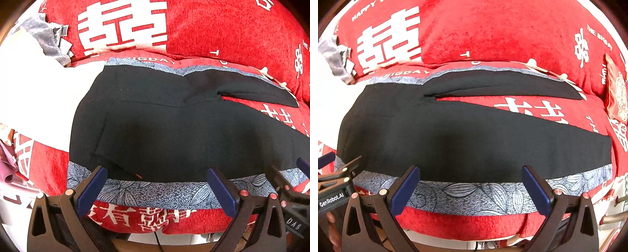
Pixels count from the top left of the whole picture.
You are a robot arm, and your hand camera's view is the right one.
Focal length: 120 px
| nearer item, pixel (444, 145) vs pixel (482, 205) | Pixel (482, 205) |
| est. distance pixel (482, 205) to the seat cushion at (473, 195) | 2 cm |
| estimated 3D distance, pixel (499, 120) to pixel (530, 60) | 36 cm |
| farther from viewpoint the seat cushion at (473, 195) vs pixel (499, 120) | Pixel (499, 120) |
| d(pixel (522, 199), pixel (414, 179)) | 15 cm |
